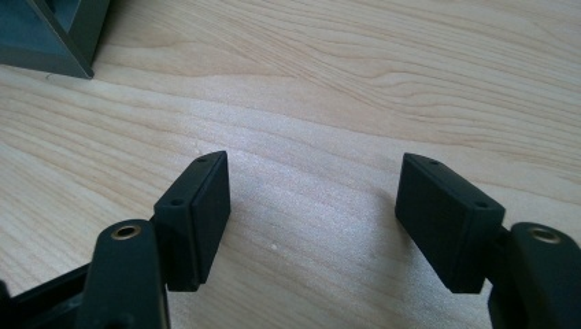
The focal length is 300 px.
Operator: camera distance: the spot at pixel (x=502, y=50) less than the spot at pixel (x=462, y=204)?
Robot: Nope
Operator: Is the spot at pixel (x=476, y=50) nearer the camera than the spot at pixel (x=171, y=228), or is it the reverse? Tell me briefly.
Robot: the spot at pixel (x=171, y=228)
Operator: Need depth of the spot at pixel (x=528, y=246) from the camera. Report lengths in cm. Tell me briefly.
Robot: Estimated at 5.9 centimetres.
